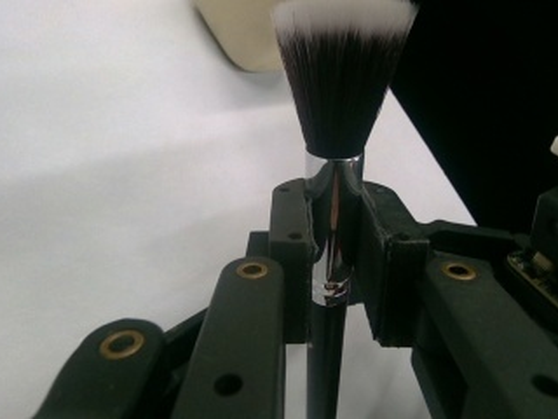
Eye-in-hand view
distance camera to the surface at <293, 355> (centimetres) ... 21
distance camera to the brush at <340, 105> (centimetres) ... 8
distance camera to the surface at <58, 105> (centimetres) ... 18
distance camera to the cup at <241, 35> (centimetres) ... 26
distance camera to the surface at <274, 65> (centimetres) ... 29
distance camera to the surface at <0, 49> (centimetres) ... 18
